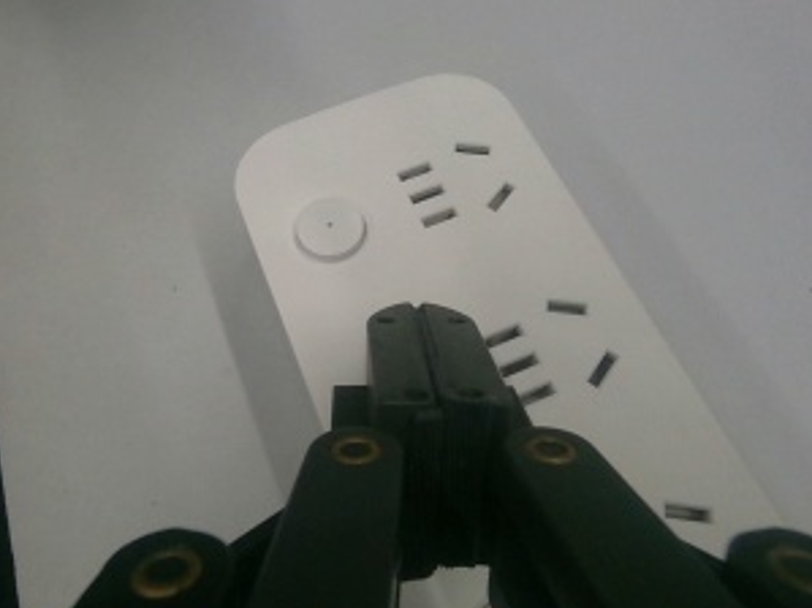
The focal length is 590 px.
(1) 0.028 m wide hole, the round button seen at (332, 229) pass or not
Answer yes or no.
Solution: yes
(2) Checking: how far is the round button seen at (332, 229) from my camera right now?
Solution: 12.5 cm
